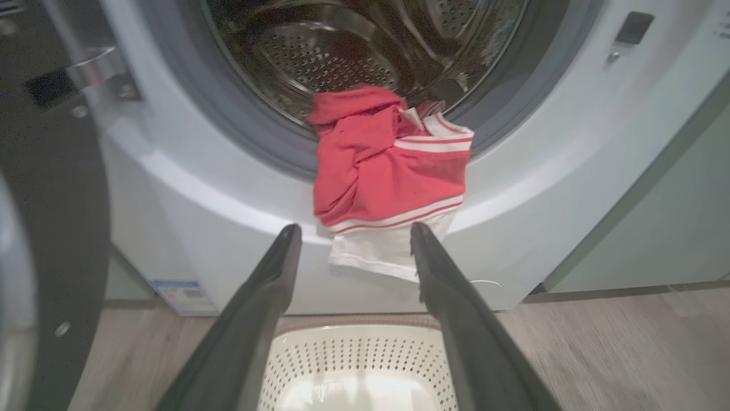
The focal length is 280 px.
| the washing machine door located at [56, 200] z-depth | 167 mm |
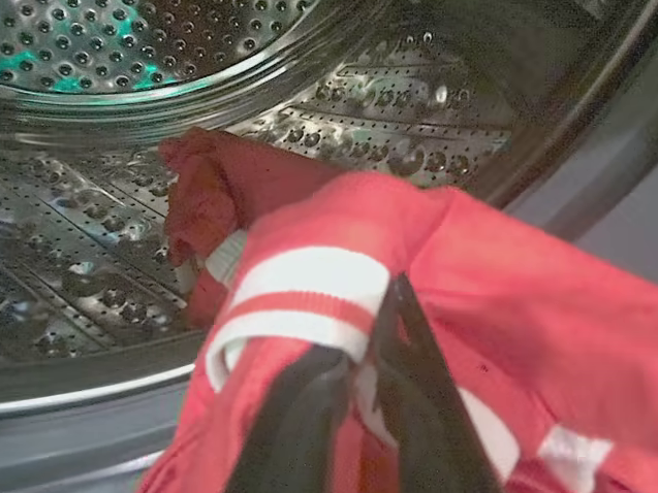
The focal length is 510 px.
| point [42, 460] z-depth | 183 mm |
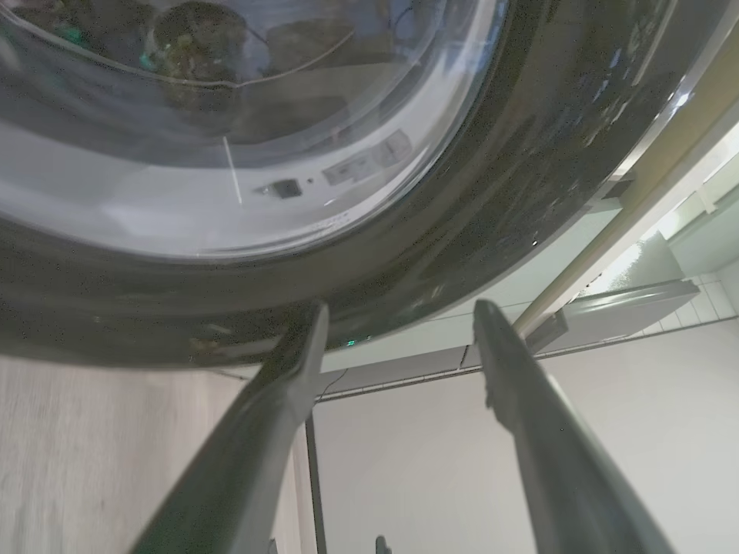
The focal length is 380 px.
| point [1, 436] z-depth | 562 mm |
